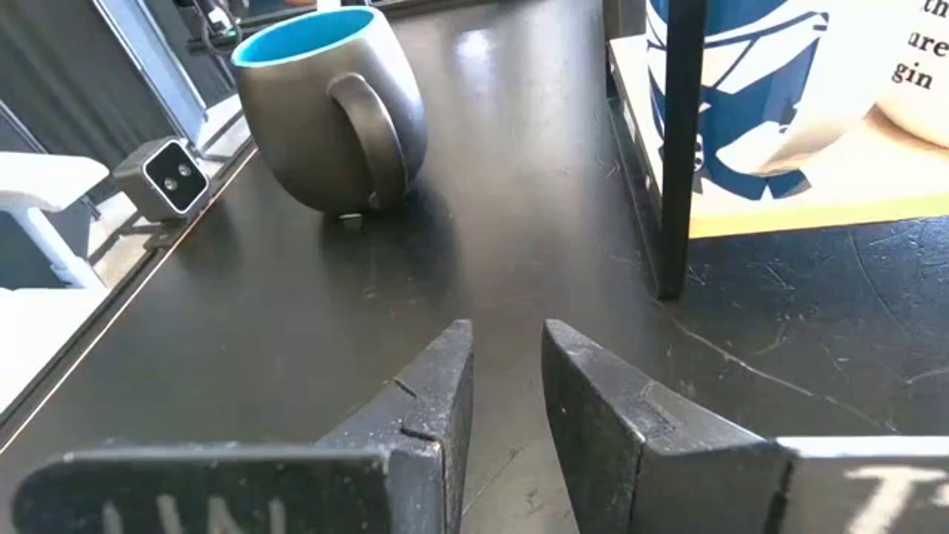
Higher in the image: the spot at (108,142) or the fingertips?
The spot at (108,142).
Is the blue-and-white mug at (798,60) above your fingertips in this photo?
Yes.
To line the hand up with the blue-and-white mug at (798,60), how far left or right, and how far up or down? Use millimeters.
84 millimetres to the right, then 64 millimetres up.
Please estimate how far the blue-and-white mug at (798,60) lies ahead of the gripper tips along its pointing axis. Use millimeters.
Around 56 millimetres.
